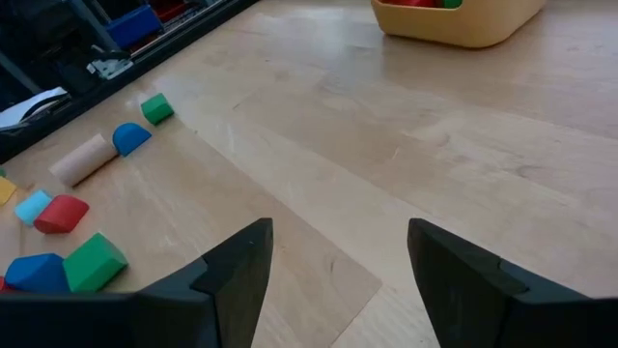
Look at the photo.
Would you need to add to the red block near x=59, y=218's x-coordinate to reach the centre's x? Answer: yes
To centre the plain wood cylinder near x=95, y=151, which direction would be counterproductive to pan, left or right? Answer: right
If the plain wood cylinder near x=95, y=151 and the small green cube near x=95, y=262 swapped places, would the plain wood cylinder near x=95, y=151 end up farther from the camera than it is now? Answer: no
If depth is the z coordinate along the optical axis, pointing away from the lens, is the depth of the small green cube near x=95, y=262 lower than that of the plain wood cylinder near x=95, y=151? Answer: yes
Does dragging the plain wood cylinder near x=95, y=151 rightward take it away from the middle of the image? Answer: no
